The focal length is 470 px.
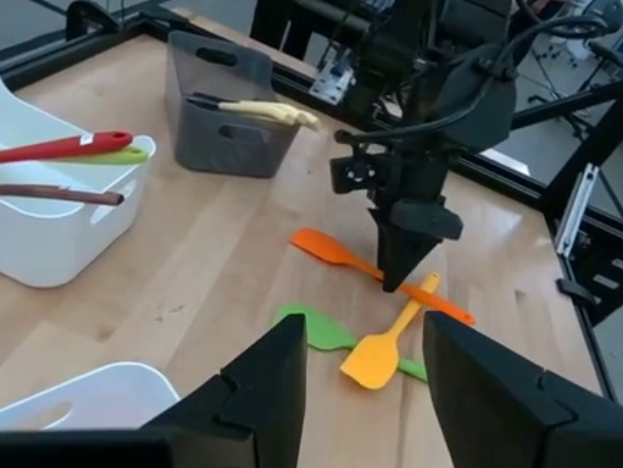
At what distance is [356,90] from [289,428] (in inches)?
28.28

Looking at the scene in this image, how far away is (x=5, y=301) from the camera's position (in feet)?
1.073

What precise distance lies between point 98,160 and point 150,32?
18.32 inches

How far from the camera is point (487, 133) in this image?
1.179ft

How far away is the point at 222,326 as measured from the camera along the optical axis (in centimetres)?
37.1

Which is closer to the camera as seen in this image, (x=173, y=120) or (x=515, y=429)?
(x=515, y=429)

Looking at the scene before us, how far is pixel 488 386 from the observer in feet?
0.235

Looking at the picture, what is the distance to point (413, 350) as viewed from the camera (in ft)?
1.395

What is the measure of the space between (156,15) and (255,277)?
1.794 ft

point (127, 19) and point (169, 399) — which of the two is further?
point (127, 19)

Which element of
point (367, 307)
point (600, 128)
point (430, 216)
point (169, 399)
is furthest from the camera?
point (600, 128)

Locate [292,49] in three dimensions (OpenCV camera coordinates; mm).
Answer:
(-43, -422, 1080)

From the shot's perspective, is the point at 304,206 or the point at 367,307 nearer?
the point at 367,307

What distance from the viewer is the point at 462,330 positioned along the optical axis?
0.305 feet

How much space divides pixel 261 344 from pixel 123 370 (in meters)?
0.180

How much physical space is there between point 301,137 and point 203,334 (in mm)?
378

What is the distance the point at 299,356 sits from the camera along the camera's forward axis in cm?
8.7

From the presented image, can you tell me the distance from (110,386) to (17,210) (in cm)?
13.3

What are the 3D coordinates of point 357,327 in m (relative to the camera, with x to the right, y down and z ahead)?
(0.042, 0.086, 0.424)

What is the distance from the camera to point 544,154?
337.2 centimetres

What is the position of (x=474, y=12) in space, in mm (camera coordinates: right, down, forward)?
(141, -192, 406)

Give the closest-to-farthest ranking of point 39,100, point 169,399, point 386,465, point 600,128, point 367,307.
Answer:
1. point 169,399
2. point 386,465
3. point 367,307
4. point 39,100
5. point 600,128

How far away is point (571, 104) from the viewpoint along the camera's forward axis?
0.670 m
